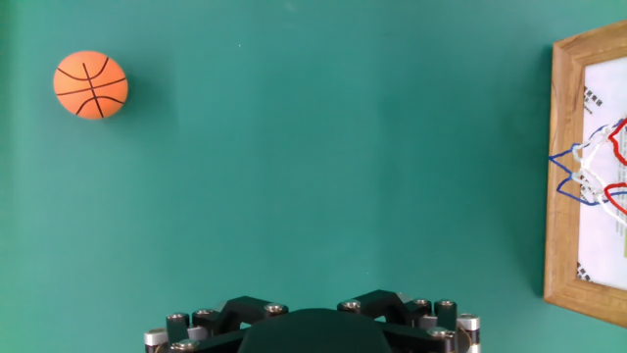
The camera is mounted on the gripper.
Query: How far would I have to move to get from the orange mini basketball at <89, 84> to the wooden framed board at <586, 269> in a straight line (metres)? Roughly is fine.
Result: 0.48 metres
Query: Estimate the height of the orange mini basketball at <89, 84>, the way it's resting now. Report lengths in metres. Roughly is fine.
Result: 0.06 metres
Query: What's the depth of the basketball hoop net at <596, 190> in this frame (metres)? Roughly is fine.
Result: 0.41 metres
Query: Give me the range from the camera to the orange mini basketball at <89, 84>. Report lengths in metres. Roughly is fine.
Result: 0.39 metres
